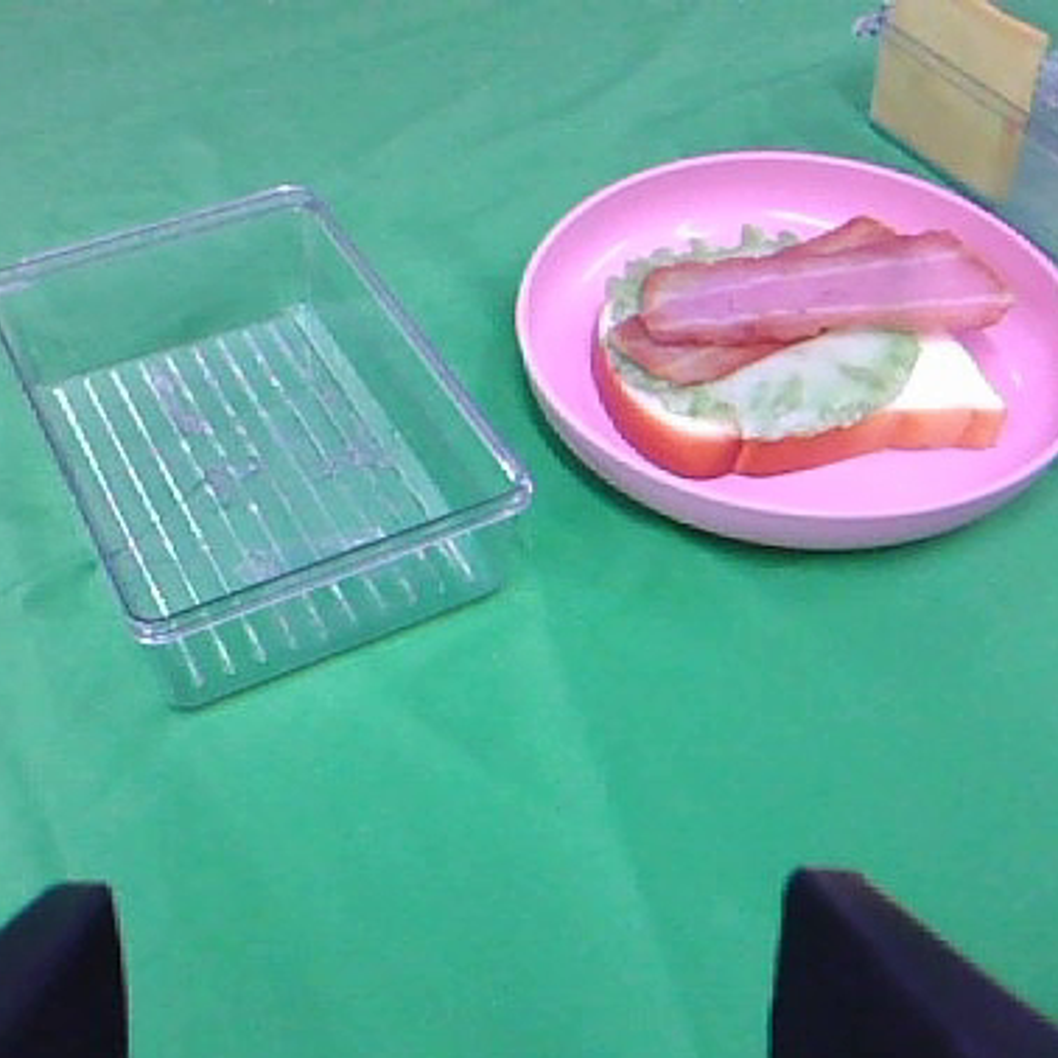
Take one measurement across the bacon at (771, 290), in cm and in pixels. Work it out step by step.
Real size ≈ 13.5 cm
Opposite edges: (641, 298), (1001, 277)
Apparent size = √((1001 - 641)² + (298 - 277)²) = 361 px
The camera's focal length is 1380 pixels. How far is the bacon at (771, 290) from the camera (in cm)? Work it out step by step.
Distance = focal length · real size / apparent size = 1380 · 13.5 / 361 = 51.6 cm
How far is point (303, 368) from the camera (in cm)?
54.5
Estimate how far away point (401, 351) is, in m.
0.490
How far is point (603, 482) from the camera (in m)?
0.504
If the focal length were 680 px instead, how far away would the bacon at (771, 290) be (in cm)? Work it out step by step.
Distance = focal length · real size / apparent size = 680 · 13.5 / 361 = 25.4 cm
